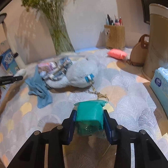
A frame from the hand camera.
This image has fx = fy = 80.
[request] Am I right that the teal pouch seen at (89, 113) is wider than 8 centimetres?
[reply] no
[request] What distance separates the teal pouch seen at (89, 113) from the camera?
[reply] 10.0 centimetres
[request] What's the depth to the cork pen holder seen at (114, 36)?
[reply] 25.3 centimetres
